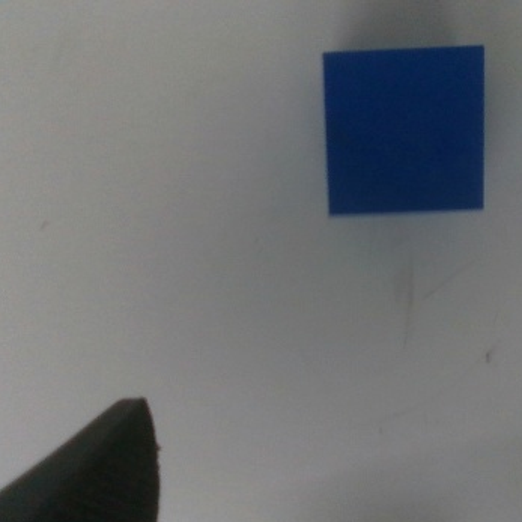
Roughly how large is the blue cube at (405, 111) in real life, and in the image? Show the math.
Physical span: about 4.6 cm
Opposite edges: (403, 50), (409, 211)
Apparent span = sqrt((409 - 403)^2 + (211 - 50)^2) = 161 px
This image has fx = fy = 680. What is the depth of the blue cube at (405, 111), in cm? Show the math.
Distance = focal length * physical span / apparent span = 680 * 4.6 / 161 = 19.4 cm
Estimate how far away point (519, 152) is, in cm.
24.9
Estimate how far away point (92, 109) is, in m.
0.25
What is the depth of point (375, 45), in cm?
24.3
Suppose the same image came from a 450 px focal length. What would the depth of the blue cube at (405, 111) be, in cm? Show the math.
Distance = focal length * physical span / apparent span = 450 * 4.6 / 161 = 12.9 cm
